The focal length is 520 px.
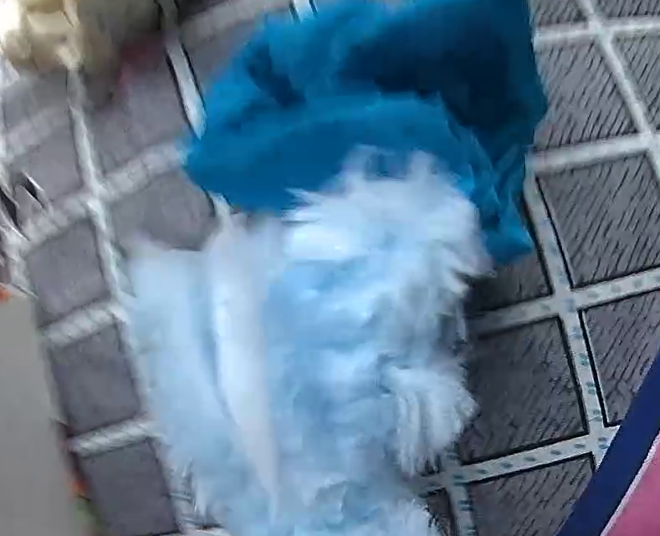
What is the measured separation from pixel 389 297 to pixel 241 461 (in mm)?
47

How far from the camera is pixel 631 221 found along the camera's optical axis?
13.7 centimetres

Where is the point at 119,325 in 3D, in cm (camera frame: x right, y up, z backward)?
(-7.3, -1.7, -16.8)

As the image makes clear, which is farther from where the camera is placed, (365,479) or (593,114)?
(593,114)

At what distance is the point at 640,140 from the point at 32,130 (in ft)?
0.725

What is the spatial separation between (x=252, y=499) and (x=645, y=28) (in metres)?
0.186

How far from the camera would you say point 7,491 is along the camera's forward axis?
133 mm

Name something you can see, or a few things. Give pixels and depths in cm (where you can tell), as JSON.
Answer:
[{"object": "light blue fluffy scrunchie", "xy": [325, 385], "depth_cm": 10.1}, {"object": "dark blue scrunchie", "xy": [377, 93]}]

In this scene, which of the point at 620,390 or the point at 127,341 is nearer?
the point at 620,390

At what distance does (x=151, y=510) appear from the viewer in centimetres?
15.9

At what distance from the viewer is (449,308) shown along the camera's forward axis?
0.108m

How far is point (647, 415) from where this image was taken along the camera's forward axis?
12.8 centimetres

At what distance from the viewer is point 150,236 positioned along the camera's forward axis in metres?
0.167

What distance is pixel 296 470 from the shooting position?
9.8 cm

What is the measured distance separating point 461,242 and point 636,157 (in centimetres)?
7.7

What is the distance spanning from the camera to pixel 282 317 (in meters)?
0.106

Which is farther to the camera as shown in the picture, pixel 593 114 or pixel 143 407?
pixel 143 407

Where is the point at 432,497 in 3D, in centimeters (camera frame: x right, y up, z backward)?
(3.1, -6.7, -14.0)
